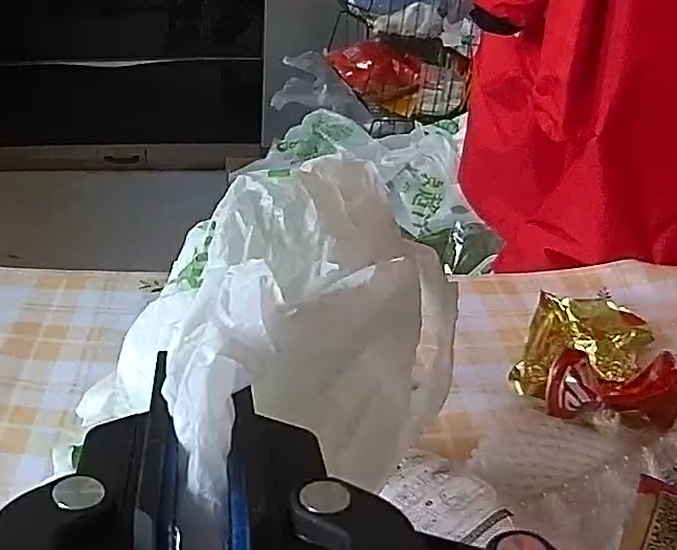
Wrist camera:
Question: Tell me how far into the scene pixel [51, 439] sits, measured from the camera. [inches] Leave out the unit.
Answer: 15.6

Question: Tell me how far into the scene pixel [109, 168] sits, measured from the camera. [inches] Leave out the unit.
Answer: 75.9

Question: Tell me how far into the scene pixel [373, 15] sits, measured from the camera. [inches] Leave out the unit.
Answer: 50.8

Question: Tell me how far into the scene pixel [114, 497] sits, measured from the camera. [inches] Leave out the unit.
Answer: 3.2

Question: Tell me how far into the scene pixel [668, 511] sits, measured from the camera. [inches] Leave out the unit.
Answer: 10.0

